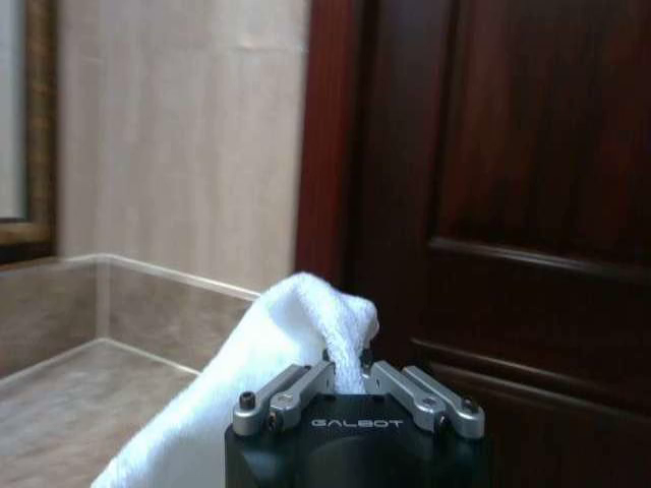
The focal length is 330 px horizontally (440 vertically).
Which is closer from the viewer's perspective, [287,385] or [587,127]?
[287,385]

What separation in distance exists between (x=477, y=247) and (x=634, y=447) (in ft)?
1.013

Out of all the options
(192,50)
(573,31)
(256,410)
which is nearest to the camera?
(256,410)

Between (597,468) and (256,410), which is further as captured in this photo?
(597,468)

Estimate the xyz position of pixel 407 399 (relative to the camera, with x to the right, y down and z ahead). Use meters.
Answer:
(0.032, 0.046, 0.136)

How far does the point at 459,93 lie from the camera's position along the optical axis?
542mm

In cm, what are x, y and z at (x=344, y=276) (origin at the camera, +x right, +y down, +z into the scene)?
(2.3, 3.2, 52.7)

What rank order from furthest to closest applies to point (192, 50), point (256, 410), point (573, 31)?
point (192, 50), point (573, 31), point (256, 410)

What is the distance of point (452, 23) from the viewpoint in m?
0.538

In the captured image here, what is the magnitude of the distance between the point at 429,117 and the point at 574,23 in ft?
0.723

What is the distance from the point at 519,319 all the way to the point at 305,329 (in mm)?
463

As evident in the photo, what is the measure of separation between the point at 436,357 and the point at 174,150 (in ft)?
1.793

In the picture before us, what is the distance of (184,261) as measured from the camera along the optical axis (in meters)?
0.608

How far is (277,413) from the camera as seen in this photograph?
12.3 cm

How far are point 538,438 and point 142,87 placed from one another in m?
0.834

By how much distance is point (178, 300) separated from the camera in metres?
0.602

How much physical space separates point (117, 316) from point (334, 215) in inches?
17.59

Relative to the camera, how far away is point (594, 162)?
491 millimetres

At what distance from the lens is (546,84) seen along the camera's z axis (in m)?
0.504

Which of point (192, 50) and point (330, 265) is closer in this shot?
point (330, 265)

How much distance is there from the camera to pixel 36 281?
0.503 m

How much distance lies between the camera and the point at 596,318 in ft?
1.639

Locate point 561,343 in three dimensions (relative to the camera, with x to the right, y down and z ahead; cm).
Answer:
(36.1, 11.0, 51.5)
